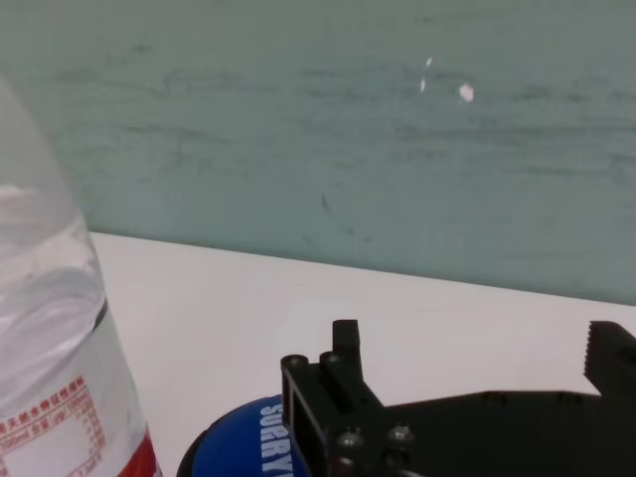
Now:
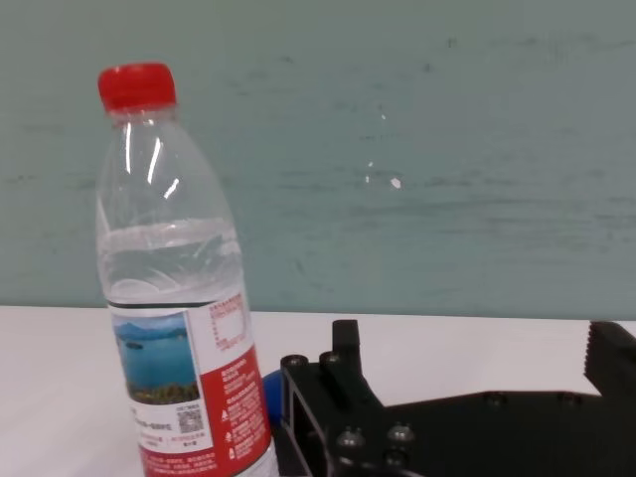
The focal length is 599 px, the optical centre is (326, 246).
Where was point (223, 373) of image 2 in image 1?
out of view
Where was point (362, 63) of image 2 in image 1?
out of view
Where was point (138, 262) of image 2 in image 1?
out of view
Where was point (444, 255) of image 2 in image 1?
[535, 205]
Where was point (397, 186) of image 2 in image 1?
[469, 97]
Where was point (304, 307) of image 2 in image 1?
[334, 258]
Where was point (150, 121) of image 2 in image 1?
out of view
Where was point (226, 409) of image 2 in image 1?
out of view
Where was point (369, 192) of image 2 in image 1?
[426, 105]
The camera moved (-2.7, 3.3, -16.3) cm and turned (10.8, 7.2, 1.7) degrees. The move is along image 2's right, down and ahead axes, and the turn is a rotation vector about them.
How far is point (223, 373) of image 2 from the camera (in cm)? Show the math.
In image 1: out of view, so can't triangulate
Depth by eye ≈ 27.3 cm
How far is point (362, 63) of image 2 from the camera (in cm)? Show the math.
In image 1: out of view, so can't triangulate
Depth by eye ≈ 51.2 cm
